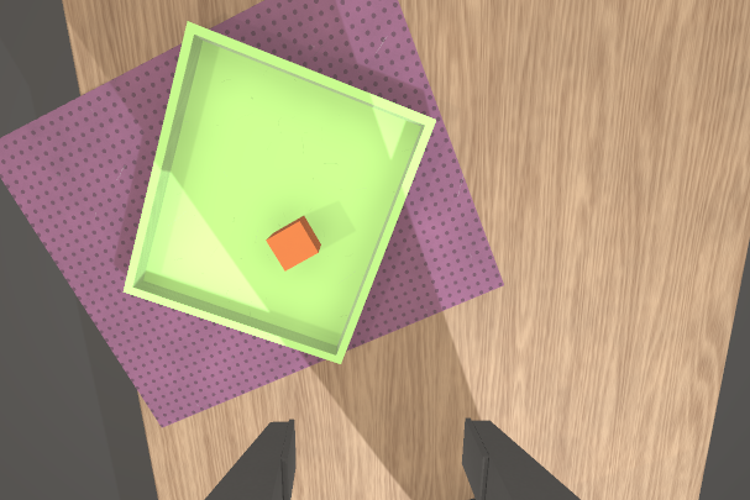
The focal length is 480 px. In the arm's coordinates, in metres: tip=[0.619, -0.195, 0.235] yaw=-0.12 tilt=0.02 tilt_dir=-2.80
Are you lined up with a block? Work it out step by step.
Block: at (294, 243)
Spot straight below the gripper: (361, 239)
Gap right in the image: about -0.057 m
Gap up in the image: about 0.003 m
Image right, in the arm's axes = (cos(yaw), sin(yaw)) = (cos(-0.12), sin(-0.12)) = (0.993, -0.120)
Image up, in the arm's axes = (-sin(yaw), cos(yaw)) = (0.120, 0.993)
Move = gap right * image right + gap up * image up = -0.057 * (0.993, -0.120) + 0.003 * (0.120, 0.993) = (-0.056, 0.010) m
Target = tip + move = (0.619, -0.195) + (-0.056, 0.010) = (0.563, -0.185) m
Distance to move = sqrt((-0.056)^2 + 0.010^2) = 0.057 m
Lined up (within 0.02 m)? 0.057 >= 0.02, so no
